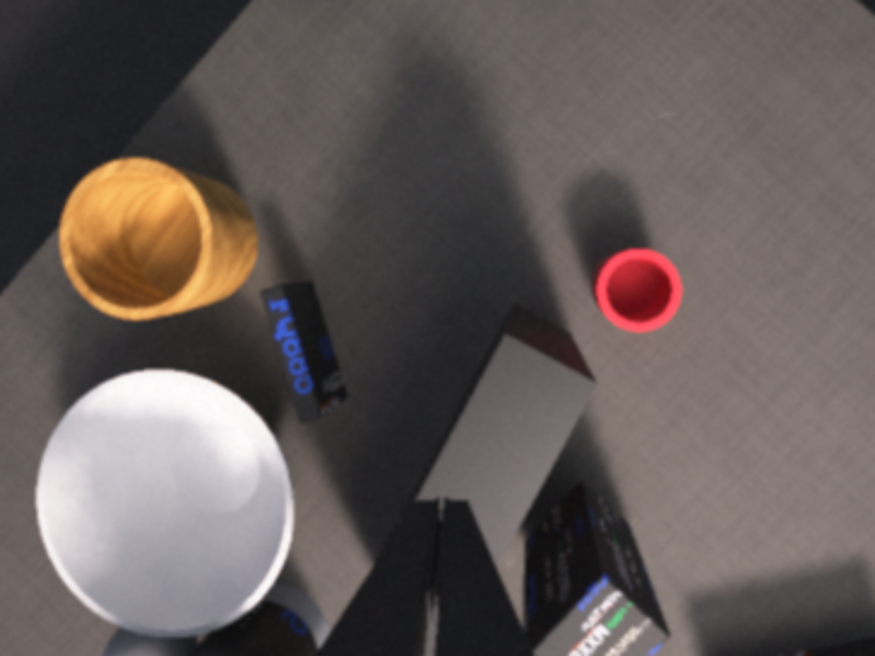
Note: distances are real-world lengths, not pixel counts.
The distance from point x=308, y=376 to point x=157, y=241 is 10.3 cm.
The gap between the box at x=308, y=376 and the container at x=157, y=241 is 2.0 cm.
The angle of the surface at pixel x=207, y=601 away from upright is 28°.
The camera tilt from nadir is 11°.
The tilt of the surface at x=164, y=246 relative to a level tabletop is 0°.
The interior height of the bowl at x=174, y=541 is 4.3 cm.
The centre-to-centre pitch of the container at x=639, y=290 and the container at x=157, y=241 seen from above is 20.0 cm.
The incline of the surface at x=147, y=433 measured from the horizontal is 50°.
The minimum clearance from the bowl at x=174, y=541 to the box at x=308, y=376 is 1.1 cm.
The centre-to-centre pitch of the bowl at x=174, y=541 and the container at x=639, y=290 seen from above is 20.9 cm.
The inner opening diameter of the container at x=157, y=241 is 5.6 cm.
